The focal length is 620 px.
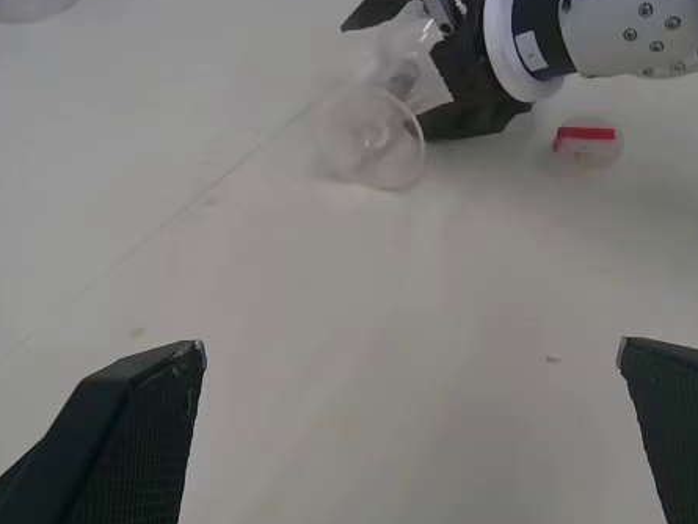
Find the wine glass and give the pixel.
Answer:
(375, 140)

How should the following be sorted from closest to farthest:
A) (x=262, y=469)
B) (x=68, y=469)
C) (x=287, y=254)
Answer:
(x=68, y=469) → (x=262, y=469) → (x=287, y=254)

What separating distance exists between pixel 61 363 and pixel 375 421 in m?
0.146

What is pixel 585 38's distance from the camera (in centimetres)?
27.9

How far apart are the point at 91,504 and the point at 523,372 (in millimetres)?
219

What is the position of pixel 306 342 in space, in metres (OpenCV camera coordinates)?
(-0.019, 0.037, 0.277)

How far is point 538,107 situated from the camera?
396 mm

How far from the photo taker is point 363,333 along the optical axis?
278mm

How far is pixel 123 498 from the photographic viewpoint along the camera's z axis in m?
0.068

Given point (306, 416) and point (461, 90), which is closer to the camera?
point (306, 416)

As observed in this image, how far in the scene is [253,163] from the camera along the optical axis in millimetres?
379

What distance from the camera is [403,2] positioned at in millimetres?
331

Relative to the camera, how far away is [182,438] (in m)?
0.090

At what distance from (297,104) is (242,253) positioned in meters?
0.141

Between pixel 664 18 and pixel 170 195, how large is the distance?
265 millimetres

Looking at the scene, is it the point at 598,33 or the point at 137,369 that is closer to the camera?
the point at 137,369

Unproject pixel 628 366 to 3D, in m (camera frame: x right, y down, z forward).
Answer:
(0.046, 0.017, 0.099)

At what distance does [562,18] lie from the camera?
0.931ft
